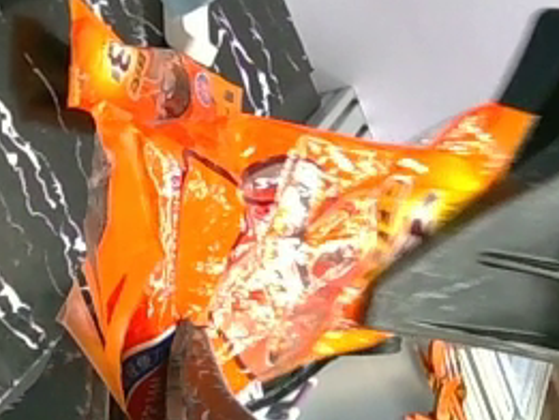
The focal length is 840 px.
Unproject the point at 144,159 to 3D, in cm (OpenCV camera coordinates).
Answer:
(-2.1, -0.8, 12.7)

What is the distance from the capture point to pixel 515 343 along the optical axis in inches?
9.49

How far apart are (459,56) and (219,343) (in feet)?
2.314

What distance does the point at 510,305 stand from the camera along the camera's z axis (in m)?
0.240

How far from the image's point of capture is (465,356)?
0.982 m

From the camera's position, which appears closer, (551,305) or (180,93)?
(180,93)

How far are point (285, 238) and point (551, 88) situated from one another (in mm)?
128

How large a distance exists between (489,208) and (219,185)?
0.106 meters

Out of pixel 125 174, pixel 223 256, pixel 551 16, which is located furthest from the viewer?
pixel 551 16

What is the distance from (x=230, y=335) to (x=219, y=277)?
14 mm

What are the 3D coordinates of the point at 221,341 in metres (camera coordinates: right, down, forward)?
(-0.011, 0.025, 0.156)

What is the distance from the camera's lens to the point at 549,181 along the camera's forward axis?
0.766 ft

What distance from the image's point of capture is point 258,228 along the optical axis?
6.35 inches

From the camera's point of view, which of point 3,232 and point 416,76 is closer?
point 3,232

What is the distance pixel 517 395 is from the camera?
3.661ft

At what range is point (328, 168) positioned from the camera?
0.587 feet

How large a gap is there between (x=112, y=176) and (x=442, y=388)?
0.834 metres

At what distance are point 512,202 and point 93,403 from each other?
156 mm

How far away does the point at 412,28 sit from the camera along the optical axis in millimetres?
817

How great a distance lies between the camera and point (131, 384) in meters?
0.116

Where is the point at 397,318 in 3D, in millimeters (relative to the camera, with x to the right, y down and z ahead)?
(30, 28, 223)

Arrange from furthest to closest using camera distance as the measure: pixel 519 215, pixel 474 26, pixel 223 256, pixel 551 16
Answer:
1. pixel 474 26
2. pixel 551 16
3. pixel 519 215
4. pixel 223 256

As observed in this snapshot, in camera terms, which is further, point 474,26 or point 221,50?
point 474,26
